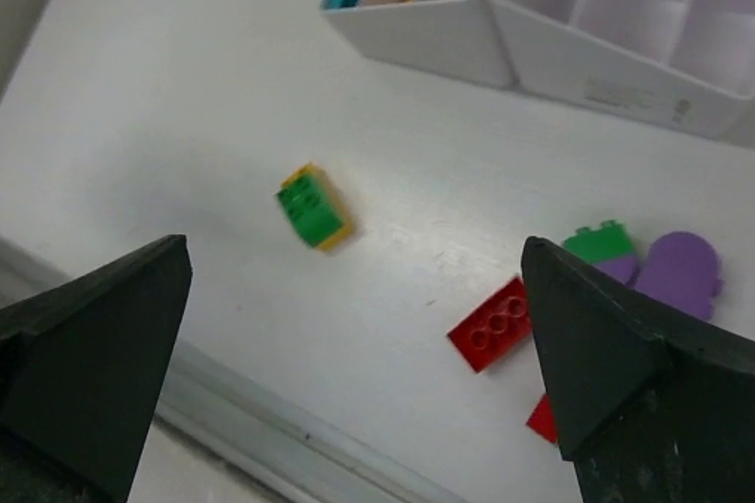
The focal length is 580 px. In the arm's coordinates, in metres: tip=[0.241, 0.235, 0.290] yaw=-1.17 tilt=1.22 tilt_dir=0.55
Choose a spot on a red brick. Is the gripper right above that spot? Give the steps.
Red brick: pixel (496, 325)
Going straight down, the gripper lands at: (531, 323)
Offset right in the picture: about -0.019 m
Offset up in the picture: about -0.002 m
Picture right, in the arm's axes = (cos(yaw), sin(yaw)) = (cos(-1.17), sin(-1.17)) = (0.390, -0.921)
Picture up, in the arm's axes = (-sin(yaw), cos(yaw)) = (0.921, 0.390)
Move = offset right * picture right + offset up * picture up = -0.019 * (0.390, -0.921) + (-0.002) * (0.921, 0.390) = (-0.009, 0.017) m
Target = tip + move = (0.241, 0.235) + (-0.009, 0.017) = (0.232, 0.252) m
Distance to move = sqrt((-0.009)^2 + 0.017^2) = 0.019 m
Lined up (within 0.02 m)? 0.019 < 0.02, so yes
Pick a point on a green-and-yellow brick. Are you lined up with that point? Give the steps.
Green-and-yellow brick: pixel (315, 205)
Going straight down, the gripper lands at: (531, 323)
Offset right in the picture: about -0.142 m
Offset up in the picture: about 0.085 m
Picture right, in the arm's axes = (cos(yaw), sin(yaw)) = (cos(-1.17), sin(-1.17)) = (0.390, -0.921)
Picture up, in the arm's axes = (-sin(yaw), cos(yaw)) = (0.921, 0.390)
Move = offset right * picture right + offset up * picture up = -0.142 * (0.390, -0.921) + 0.085 * (0.921, 0.390) = (0.023, 0.164) m
Target = tip + move = (0.241, 0.235) + (0.023, 0.164) = (0.264, 0.399) m
Distance to move = sqrt(0.023^2 + 0.164^2) = 0.166 m
Lined up (within 0.02 m)? 0.166 >= 0.02, so no
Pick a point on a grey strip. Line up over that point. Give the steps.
Grey strip: pixel (261, 434)
Going straight down, the gripper lands at: (531, 323)
Offset right in the picture: about -0.208 m
Offset up in the picture: about -0.077 m
Picture right, in the arm's axes = (cos(yaw), sin(yaw)) = (cos(-1.17), sin(-1.17)) = (0.390, -0.921)
Picture up, in the arm's axes = (-sin(yaw), cos(yaw)) = (0.921, 0.390)
Move = offset right * picture right + offset up * picture up = -0.208 * (0.390, -0.921) + (-0.077) * (0.921, 0.390) = (-0.152, 0.162) m
Target = tip + move = (0.241, 0.235) + (-0.152, 0.162) = (0.089, 0.397) m
Distance to move = sqrt((-0.152)^2 + 0.162^2) = 0.222 m
Already lined up (within 0.02 m)? 0.222 >= 0.02, so no
